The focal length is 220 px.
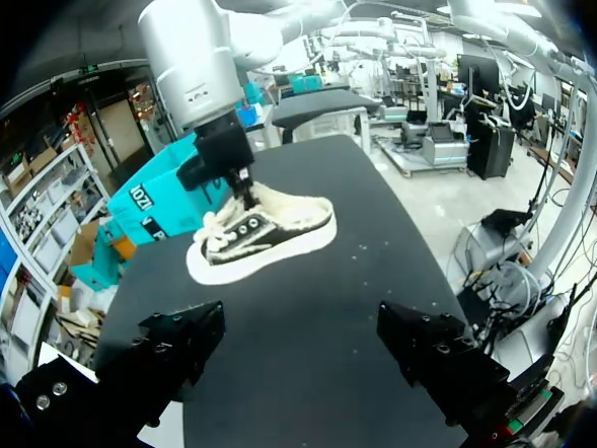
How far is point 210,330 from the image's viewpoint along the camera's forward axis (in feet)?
0.27

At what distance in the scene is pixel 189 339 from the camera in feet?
0.21

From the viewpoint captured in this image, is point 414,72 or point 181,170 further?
point 414,72

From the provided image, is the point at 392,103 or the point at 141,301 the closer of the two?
the point at 141,301

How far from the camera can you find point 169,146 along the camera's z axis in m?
0.70

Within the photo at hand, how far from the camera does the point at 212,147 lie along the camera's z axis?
0.24m

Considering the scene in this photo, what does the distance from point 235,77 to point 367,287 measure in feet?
1.03

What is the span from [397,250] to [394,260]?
2.1 centimetres

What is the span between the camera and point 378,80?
3.12m

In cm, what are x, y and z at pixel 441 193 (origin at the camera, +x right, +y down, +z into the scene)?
(116.4, -26.2, 146.0)

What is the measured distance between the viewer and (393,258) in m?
0.29

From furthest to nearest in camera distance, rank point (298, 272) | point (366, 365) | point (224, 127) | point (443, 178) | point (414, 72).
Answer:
point (414, 72)
point (443, 178)
point (298, 272)
point (224, 127)
point (366, 365)

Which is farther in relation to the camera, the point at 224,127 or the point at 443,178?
the point at 443,178

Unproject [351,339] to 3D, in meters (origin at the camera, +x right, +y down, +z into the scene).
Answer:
(0.062, 0.136, 0.222)

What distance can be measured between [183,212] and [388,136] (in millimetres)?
2674

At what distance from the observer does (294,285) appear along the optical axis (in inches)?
11.87

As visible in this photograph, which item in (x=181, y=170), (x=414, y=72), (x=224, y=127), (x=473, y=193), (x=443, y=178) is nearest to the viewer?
(x=224, y=127)

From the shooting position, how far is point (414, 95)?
280.6 cm

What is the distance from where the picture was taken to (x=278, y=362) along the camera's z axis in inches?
8.57

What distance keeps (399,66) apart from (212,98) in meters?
3.92

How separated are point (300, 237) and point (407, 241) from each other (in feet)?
0.57

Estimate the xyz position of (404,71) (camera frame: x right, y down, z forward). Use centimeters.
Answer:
(176.0, -256.9, 257.7)

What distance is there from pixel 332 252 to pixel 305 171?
0.29m
